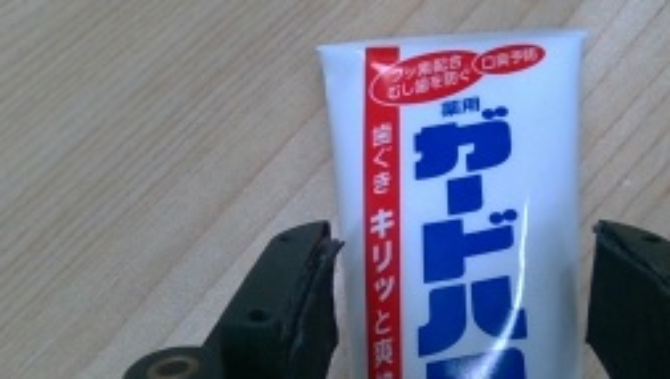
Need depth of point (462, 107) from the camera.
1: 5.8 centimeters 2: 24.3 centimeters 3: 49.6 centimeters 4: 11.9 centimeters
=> 4
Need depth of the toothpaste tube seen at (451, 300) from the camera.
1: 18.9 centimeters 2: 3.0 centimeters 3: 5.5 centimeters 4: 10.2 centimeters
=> 4
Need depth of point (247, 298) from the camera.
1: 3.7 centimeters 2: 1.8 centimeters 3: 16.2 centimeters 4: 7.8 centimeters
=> 4
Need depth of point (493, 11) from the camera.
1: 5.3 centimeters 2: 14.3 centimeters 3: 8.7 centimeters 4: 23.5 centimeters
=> 2
